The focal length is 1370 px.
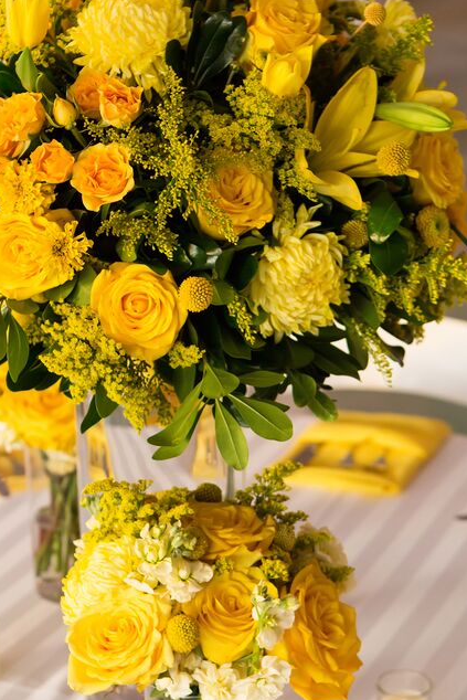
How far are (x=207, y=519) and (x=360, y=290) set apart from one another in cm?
25

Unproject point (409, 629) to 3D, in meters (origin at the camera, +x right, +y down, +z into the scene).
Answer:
(0.21, 0.34, 1.66)

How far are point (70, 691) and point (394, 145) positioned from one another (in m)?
0.76

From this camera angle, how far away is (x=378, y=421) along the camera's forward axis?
212 centimetres

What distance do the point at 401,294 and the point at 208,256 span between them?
0.57 ft

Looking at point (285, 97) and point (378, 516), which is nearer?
point (285, 97)

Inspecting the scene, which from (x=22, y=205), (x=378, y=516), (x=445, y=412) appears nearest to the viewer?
(x=22, y=205)

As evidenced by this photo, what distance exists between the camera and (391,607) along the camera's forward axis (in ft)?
5.58

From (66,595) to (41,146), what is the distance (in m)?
0.37

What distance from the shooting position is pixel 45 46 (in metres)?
1.17

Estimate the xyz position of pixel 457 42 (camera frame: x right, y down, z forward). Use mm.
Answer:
(1402, -1926, 8654)

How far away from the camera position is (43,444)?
1.59 m

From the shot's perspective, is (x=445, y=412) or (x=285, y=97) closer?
(x=285, y=97)

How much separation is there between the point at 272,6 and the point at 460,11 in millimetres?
8991

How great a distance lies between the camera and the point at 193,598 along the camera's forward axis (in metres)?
1.08

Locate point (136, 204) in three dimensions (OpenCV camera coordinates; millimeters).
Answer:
(-79, -118, 1105)

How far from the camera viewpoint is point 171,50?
44.2 inches

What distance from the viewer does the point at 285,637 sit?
110cm

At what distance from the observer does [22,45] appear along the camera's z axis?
1164 millimetres

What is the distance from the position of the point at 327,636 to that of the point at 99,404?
269mm

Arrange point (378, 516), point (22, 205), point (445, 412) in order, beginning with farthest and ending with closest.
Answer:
1. point (445, 412)
2. point (378, 516)
3. point (22, 205)

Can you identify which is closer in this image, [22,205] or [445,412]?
[22,205]

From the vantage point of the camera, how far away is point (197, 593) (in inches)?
42.3
